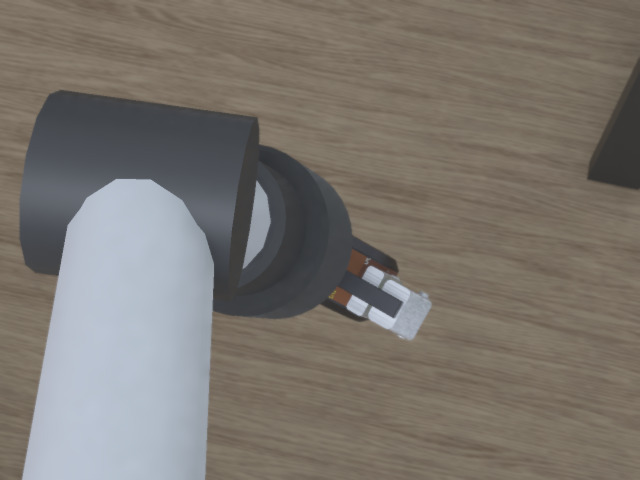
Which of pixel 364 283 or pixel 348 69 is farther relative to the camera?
pixel 348 69

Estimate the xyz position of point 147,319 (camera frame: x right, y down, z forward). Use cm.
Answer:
(-4.3, 2.0, 29.9)

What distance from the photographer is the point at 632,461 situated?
5.415ft

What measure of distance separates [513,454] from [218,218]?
4.519 feet

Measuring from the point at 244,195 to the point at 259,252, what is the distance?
0.073 meters

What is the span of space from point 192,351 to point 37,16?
1.728 meters

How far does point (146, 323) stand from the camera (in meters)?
0.298

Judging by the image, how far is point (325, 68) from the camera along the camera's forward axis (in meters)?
1.909

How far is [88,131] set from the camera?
0.343 metres

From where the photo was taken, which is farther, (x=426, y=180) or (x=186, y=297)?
(x=426, y=180)

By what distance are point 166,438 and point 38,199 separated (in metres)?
0.095

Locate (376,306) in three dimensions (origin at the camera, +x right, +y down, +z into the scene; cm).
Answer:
(2.4, 2.8, 51.7)

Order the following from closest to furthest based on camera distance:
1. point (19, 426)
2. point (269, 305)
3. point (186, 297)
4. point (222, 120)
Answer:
point (186, 297), point (222, 120), point (269, 305), point (19, 426)

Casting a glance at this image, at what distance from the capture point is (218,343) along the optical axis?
1705 mm

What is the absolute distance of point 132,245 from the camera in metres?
0.318

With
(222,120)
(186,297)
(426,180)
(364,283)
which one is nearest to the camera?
(186,297)

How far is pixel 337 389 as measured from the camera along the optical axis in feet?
5.517

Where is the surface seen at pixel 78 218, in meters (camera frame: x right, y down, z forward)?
(-0.067, -0.006, 0.336)

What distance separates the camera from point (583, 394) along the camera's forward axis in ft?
5.544

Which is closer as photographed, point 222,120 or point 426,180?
point 222,120

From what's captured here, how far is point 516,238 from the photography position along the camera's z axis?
5.875 feet

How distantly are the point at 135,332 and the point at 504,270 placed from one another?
150.7cm
